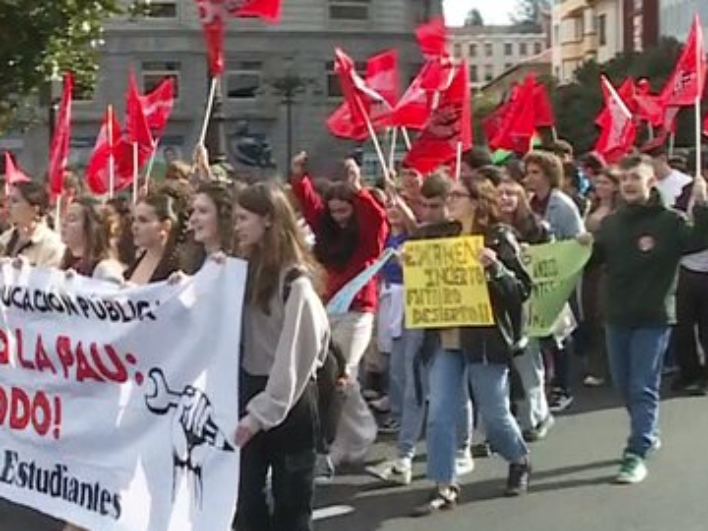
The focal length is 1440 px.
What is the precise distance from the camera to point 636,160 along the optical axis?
8644 mm

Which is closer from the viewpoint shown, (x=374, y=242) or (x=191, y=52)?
(x=374, y=242)

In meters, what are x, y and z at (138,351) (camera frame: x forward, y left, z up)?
(6.28, 0.95, -0.38)

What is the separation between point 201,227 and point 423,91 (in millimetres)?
5450

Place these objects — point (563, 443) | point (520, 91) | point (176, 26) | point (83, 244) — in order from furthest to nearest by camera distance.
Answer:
point (176, 26) > point (520, 91) > point (563, 443) > point (83, 244)

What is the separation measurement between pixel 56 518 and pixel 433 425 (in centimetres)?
203

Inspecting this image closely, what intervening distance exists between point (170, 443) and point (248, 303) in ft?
2.37

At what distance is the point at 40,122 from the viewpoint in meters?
25.9

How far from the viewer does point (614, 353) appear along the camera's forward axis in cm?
860

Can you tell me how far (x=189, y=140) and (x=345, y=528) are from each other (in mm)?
55953

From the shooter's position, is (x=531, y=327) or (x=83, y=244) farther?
(x=531, y=327)

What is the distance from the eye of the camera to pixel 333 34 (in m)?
64.1

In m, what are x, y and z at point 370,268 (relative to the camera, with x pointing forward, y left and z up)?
(7.88, -0.09, -0.02)

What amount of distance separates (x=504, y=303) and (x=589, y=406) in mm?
3528

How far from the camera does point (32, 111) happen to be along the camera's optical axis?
80.7 feet

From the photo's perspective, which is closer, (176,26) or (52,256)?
(52,256)

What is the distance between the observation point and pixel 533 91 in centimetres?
1511

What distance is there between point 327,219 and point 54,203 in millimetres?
2188

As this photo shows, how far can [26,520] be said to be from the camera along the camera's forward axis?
7478 mm

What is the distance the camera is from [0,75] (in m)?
18.1

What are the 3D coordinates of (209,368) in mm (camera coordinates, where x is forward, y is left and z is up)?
(5909, 594, -426)

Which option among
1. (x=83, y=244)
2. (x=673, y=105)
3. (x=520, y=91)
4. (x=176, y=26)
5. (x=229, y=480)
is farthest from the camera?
(x=176, y=26)

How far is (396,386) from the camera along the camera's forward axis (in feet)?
29.8
